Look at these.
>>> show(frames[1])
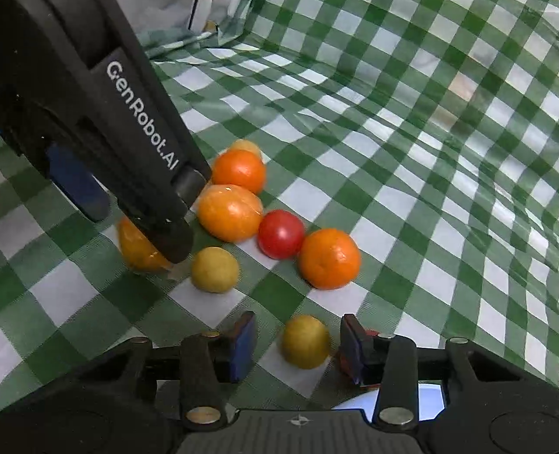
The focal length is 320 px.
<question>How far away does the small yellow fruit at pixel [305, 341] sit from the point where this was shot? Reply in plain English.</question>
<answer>From the look of it, the small yellow fruit at pixel [305, 341] is 16cm from the camera.</answer>
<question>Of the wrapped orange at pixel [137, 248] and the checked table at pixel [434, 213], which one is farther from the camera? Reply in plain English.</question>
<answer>Checking the checked table at pixel [434, 213] against the wrapped orange at pixel [137, 248], the farther from the camera turns out to be the checked table.</answer>
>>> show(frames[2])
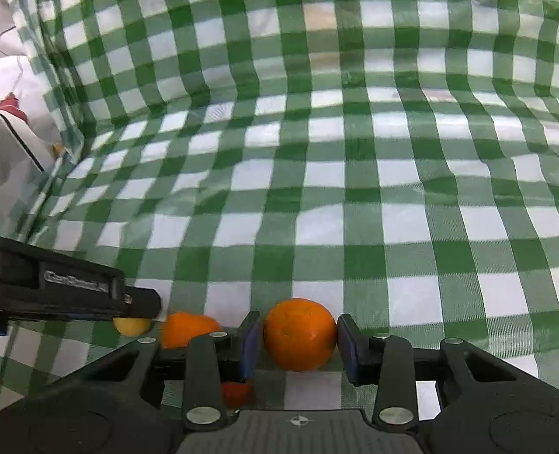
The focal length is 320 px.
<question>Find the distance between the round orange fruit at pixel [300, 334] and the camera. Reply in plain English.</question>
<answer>In this image, the depth of the round orange fruit at pixel [300, 334] is roughly 13cm.</answer>
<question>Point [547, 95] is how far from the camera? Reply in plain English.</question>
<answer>The distance from the camera to point [547, 95] is 28cm.</answer>
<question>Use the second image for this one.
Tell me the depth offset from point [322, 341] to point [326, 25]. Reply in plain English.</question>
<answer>The depth gap between point [322, 341] and the farther point [326, 25] is 17cm.</answer>
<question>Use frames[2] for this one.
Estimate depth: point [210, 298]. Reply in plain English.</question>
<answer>From where the picture was taken, point [210, 298] is about 22cm away.</answer>
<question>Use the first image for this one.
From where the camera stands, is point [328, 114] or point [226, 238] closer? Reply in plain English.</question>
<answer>Of point [226, 238] and point [328, 114], the one nearer the lens is point [226, 238].</answer>
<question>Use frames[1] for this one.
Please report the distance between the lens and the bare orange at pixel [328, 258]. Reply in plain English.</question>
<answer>In camera coordinates, the bare orange at pixel [328, 258] has a depth of 19cm.</answer>
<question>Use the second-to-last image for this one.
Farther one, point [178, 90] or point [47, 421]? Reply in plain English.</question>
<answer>Comparing how far point [178, 90] and point [47, 421] are from the camera, the farther is point [178, 90].</answer>
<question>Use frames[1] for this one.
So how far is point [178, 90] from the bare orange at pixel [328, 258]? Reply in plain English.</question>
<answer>Taking depth into account, point [178, 90] and the bare orange at pixel [328, 258] are 24cm apart.</answer>
